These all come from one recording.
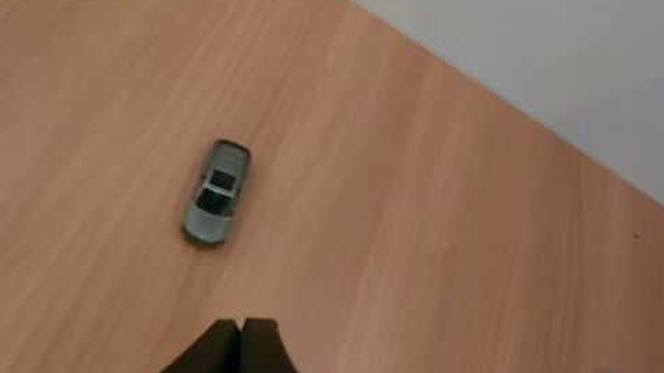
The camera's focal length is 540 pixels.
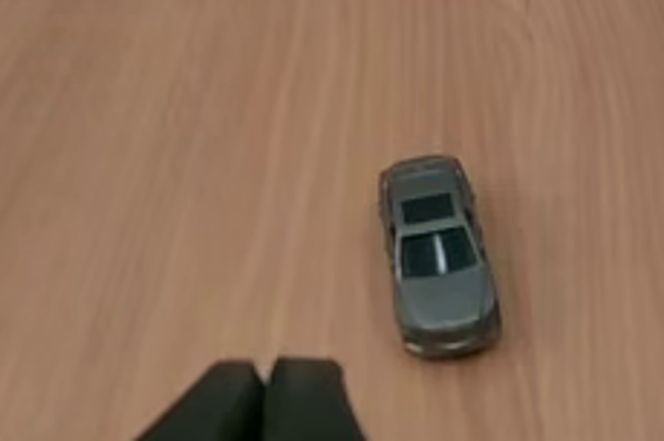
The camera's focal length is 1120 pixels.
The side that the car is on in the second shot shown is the right.
